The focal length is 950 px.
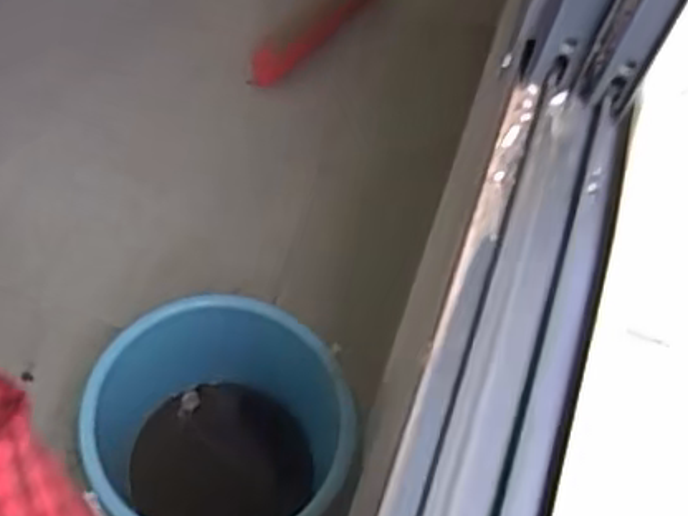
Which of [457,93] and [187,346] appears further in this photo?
[457,93]

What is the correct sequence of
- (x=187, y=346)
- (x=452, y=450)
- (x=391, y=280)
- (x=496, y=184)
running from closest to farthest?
1. (x=452, y=450)
2. (x=496, y=184)
3. (x=187, y=346)
4. (x=391, y=280)

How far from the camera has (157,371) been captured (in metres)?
1.236

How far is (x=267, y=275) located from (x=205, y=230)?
0.138 meters

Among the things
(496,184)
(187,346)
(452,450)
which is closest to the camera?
(452,450)

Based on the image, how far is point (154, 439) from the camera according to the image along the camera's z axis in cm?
132.0

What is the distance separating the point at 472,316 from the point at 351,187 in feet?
3.956

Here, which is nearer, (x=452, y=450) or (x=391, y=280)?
(x=452, y=450)

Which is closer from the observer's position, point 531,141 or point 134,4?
point 531,141

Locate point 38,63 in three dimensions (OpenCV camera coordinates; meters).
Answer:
(-0.550, -0.351, 1.656)

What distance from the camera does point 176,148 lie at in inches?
65.95

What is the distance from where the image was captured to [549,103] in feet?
1.712

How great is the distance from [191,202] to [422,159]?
408 mm

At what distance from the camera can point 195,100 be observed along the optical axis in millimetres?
1693

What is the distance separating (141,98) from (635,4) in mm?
1334

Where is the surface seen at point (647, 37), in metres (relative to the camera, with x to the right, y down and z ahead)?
(0.144, -0.106, 0.475)

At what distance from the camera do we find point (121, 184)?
1.650 m

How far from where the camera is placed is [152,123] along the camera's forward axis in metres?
1.679

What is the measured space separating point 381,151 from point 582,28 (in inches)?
46.62

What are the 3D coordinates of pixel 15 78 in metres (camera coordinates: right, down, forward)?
(-0.590, -0.323, 1.646)

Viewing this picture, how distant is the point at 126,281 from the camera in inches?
62.47

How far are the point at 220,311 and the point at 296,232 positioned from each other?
499 millimetres

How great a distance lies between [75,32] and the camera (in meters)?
1.668
